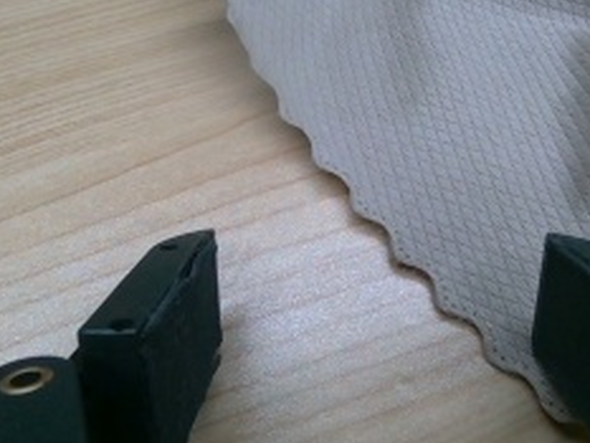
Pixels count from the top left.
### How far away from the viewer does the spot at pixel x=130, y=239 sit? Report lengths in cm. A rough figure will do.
Maybe 12 centimetres.

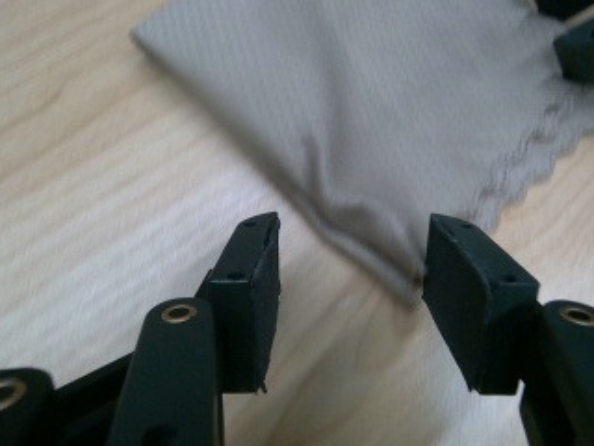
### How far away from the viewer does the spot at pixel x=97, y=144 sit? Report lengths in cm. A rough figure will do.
Maybe 13 centimetres.

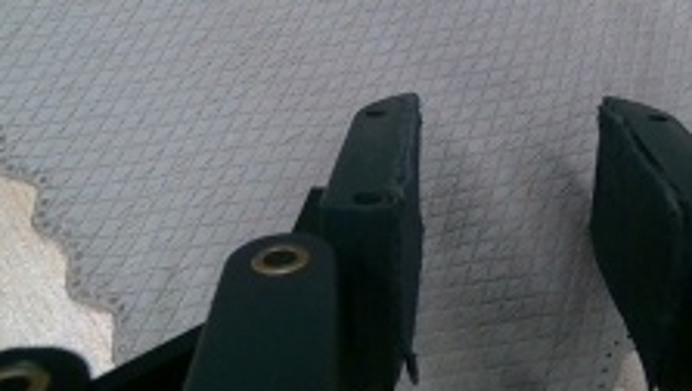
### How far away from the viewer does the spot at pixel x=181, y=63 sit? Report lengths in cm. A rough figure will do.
Maybe 13 centimetres.

